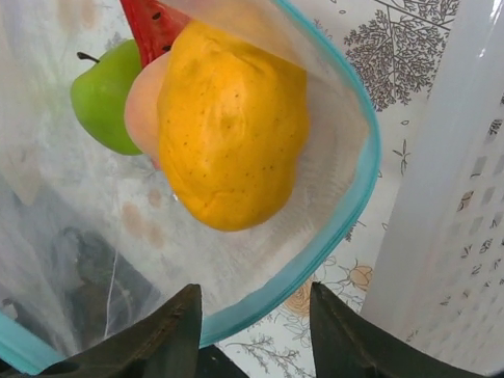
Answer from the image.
> Relative distance to fingertips: is the yellow mango or the green apple closer?
the yellow mango
> Is the tool tip left of the watermelon slice?
no
